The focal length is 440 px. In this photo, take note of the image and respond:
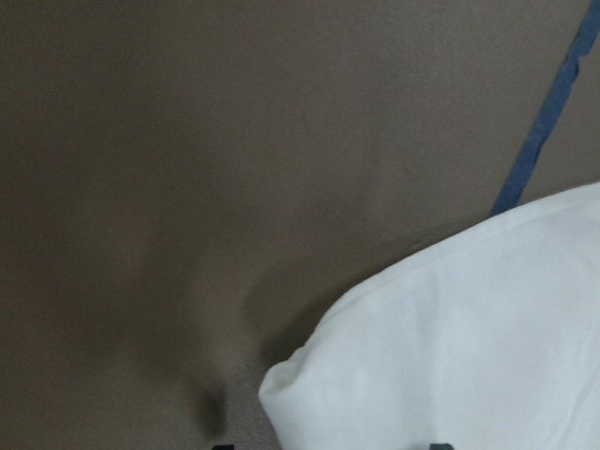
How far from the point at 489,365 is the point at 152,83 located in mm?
169

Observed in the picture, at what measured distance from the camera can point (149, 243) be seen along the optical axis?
0.480ft

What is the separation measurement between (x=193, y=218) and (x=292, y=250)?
37mm

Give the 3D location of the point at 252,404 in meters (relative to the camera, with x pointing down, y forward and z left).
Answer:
(0.065, 0.160, 0.018)

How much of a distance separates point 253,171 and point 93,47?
0.063m

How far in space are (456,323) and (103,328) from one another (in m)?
0.132

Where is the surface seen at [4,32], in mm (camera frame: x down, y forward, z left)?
(-59, 131, 90)

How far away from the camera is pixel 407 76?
0.534 feet

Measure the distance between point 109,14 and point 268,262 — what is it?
0.096 meters

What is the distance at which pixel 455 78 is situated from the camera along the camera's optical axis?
0.167 meters

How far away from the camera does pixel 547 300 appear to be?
18.6 centimetres

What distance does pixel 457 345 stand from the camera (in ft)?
0.581

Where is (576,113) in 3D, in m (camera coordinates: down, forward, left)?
(-0.048, 0.182, -0.116)

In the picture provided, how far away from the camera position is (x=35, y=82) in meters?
0.134

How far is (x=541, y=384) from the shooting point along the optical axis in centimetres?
18.9

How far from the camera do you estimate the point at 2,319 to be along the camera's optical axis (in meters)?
0.138

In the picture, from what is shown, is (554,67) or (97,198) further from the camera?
(554,67)

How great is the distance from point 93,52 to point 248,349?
0.366 ft

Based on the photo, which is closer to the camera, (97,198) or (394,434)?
(97,198)

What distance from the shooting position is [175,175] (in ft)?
0.481

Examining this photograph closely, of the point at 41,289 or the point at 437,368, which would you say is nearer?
the point at 41,289
